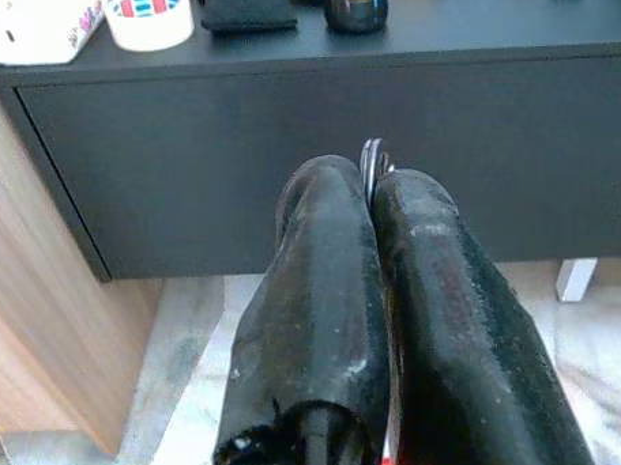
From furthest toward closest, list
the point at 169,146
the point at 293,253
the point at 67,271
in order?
the point at 67,271 > the point at 169,146 > the point at 293,253

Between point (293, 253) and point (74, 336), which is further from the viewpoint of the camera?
point (74, 336)

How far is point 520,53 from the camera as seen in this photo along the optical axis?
0.542m

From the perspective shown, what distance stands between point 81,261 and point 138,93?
11.16 inches

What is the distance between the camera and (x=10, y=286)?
60.5 cm

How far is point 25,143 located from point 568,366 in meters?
0.847

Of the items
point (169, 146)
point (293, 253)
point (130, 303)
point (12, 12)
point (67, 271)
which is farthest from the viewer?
point (130, 303)

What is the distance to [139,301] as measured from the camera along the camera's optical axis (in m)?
0.932

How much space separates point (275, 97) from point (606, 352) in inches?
27.72

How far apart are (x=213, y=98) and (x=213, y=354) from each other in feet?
1.700

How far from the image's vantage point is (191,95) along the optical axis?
0.580 metres

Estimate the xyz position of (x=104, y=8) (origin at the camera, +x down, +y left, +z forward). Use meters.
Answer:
(-0.259, 0.239, 0.630)

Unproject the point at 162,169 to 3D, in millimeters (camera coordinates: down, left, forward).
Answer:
(-76, 175, 650)

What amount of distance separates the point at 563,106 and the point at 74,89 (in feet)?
1.715

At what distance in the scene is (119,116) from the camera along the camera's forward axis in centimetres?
59.8

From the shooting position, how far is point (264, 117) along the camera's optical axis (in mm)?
599

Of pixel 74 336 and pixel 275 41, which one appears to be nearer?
pixel 275 41

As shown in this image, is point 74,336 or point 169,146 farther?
point 74,336

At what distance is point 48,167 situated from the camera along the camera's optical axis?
25.49 inches

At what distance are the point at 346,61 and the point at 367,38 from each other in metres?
0.043

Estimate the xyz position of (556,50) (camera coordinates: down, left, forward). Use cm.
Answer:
(-18.6, -25.0, 53.9)

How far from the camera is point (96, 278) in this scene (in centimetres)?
78.8

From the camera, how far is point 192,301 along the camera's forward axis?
3.418 ft
